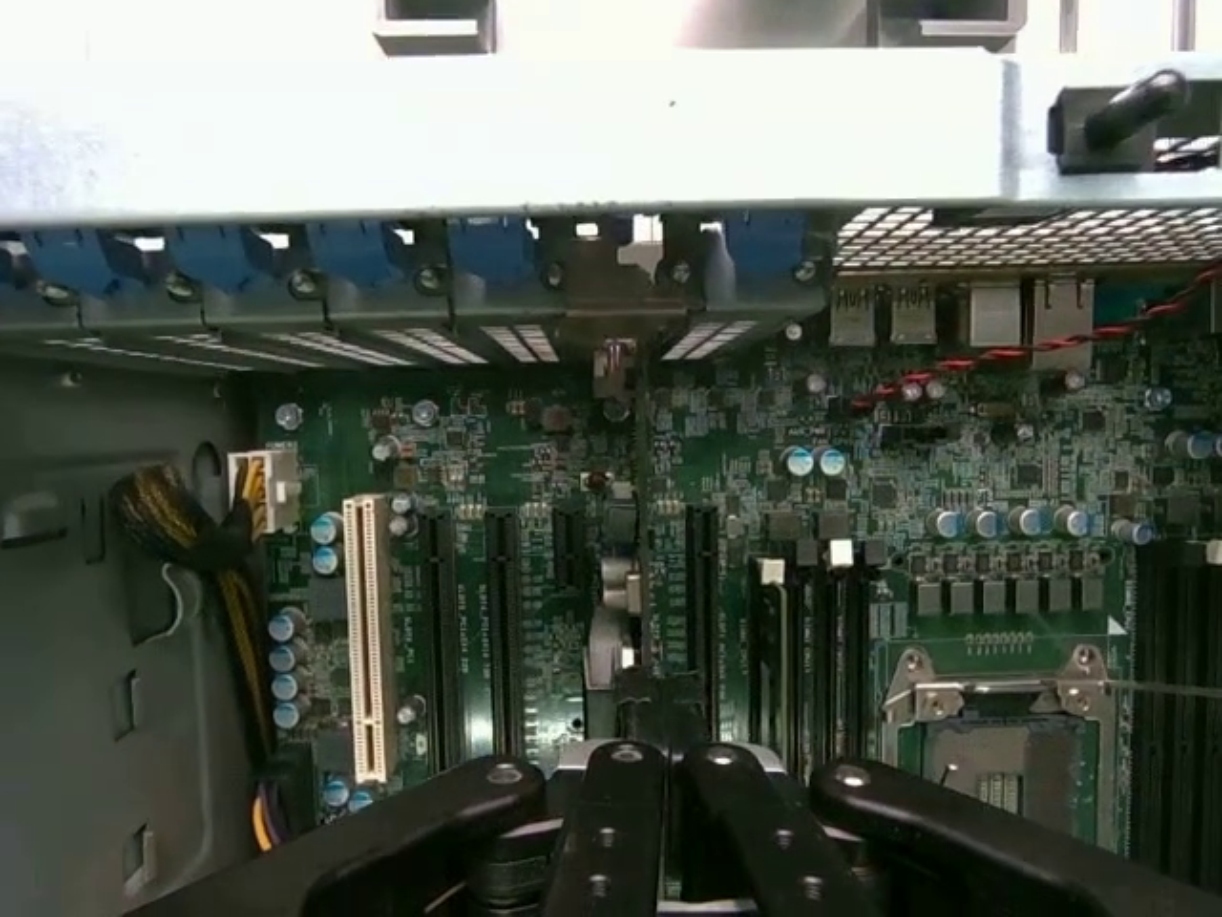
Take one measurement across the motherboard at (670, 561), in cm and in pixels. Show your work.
Actual size: about 27.6 cm
Opposite edges: (266, 548), (1136, 577)
Apparent size = sqrt((1136 - 266)^2 + (577 - 548)^2) = 870 px
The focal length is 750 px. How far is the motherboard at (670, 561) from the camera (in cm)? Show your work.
Distance = focal length * actual size / apparent size = 750 * 27.6 / 870 = 23.8 cm
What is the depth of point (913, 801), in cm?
9.5
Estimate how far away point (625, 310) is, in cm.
12.3
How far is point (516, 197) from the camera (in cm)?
8.1
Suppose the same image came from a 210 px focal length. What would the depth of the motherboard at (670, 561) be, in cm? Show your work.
Distance = focal length * actual size / apparent size = 210 * 27.6 / 870 = 6.7 cm
